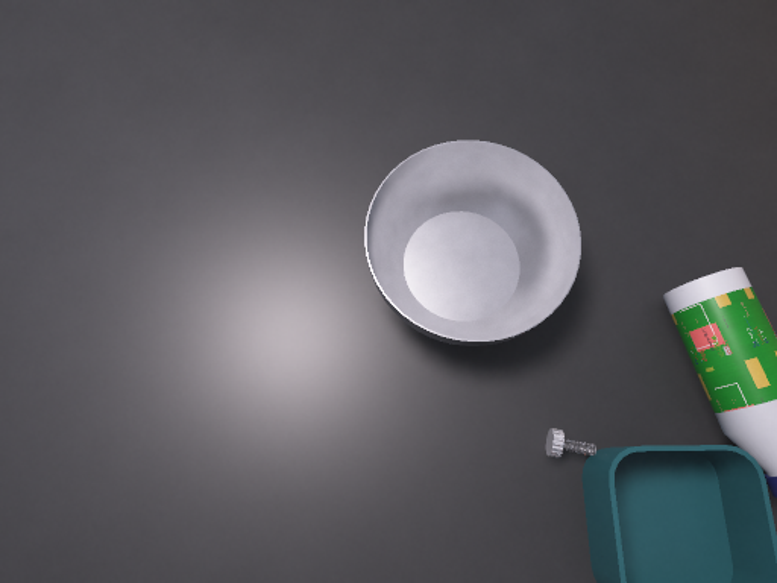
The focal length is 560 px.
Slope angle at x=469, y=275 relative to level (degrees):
0
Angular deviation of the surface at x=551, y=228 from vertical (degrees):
23
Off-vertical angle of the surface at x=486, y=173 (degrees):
23
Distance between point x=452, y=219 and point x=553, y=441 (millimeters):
180
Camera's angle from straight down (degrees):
17
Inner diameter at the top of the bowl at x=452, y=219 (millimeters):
143
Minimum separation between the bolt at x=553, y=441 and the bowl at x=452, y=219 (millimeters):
69
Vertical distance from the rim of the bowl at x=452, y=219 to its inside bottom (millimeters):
59
